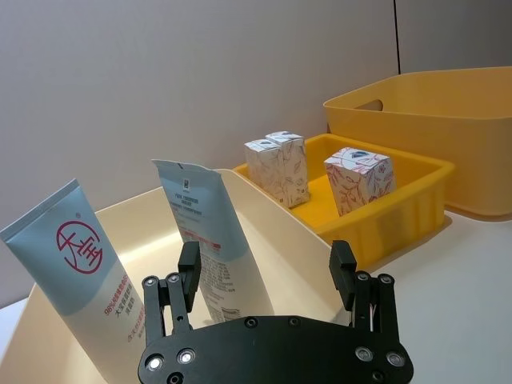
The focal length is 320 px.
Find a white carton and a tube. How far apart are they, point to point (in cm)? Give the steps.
White carton: pixel (362, 176), depth ≈ 29.1 cm
Tube: pixel (59, 242), depth ≈ 19.6 cm
Gap in the image plane ≈ 22.6 cm
Depth gap = 29.1 − 19.6 = 9.5 cm
Total distance = √(gap in the image plane² + depth gap²) = √(22.6² + 9.5²) = 24.5 cm
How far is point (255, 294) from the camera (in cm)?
22.5
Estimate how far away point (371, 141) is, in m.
0.43
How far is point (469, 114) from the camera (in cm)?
49.3
